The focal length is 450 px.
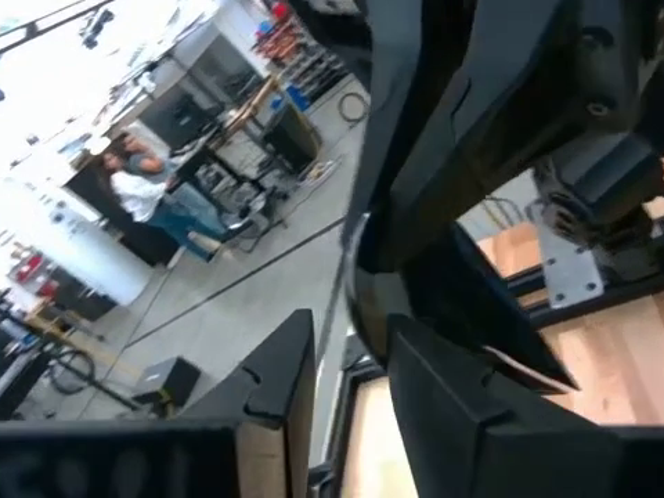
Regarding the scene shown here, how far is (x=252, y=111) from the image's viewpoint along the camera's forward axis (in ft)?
14.414

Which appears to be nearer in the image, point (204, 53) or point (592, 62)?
point (592, 62)

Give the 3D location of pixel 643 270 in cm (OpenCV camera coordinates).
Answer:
(28.7, 2.0, 42.1)

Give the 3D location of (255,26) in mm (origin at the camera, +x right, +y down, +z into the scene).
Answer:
(-813, -2335, 4677)

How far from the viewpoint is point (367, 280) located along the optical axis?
4.78 inches

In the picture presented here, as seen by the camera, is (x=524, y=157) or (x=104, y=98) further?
(x=104, y=98)

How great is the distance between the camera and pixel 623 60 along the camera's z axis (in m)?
0.100

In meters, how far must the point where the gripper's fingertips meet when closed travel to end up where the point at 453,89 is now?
0.064

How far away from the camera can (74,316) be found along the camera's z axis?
503.0 cm

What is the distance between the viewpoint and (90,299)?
5.111m

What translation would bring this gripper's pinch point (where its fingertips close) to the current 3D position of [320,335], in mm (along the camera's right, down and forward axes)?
(-72, 449, 2319)

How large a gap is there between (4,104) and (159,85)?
4.640 ft

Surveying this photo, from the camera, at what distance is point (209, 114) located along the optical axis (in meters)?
4.323

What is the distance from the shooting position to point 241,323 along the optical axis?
10.555ft

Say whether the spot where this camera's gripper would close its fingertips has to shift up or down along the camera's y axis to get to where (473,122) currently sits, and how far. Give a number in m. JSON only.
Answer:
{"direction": "up", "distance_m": 0.050}

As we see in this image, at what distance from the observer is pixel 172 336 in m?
4.022

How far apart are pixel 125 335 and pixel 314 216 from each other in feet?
9.248

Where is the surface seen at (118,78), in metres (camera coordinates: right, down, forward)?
(-2.082, -1.661, 4.253)

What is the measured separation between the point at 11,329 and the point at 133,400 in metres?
0.984

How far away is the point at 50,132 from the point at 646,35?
509.7cm

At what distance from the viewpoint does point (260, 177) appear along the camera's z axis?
4.565 metres

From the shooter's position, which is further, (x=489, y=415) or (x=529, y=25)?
(x=529, y=25)

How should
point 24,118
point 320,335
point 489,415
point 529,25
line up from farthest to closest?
point 24,118
point 320,335
point 529,25
point 489,415

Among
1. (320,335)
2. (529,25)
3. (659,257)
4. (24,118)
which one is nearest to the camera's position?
(529,25)

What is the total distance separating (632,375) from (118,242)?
17.921ft

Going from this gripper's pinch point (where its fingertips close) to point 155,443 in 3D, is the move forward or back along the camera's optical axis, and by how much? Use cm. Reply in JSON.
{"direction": "back", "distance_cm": 7.5}

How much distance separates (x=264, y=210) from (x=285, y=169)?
0.531m
